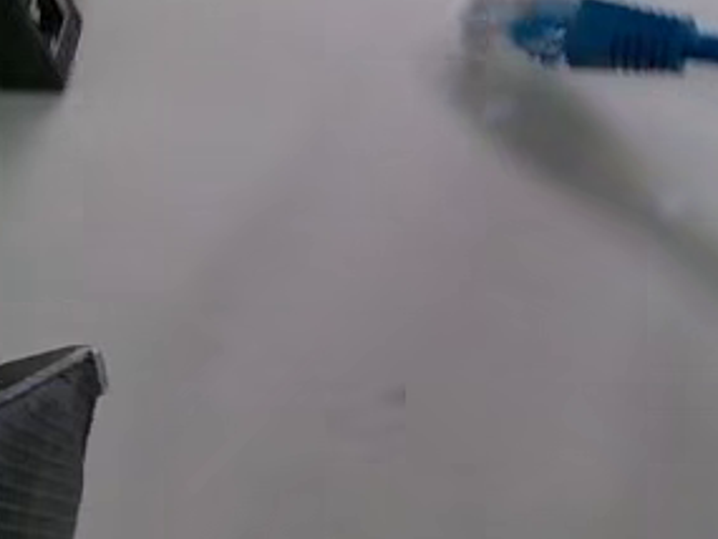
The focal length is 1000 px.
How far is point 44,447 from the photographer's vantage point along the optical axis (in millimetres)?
84

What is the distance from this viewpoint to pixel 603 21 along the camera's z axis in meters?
0.180

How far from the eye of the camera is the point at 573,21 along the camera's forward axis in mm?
183

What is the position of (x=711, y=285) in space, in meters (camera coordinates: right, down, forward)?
(0.057, 0.003, 0.164)

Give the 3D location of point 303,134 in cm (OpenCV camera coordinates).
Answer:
(-1.0, -2.4, 18.4)

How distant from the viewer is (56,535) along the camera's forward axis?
86 millimetres

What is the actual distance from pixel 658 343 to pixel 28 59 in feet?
0.403

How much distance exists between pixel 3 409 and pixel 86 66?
0.132 metres

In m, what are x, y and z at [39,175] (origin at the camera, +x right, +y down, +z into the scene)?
(-0.060, -0.018, 0.184)

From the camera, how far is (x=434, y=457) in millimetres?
151

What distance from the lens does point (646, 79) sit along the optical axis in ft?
0.610

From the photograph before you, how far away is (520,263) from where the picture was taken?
169mm

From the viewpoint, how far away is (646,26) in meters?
0.178

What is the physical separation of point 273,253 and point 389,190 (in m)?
0.024

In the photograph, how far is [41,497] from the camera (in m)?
0.082
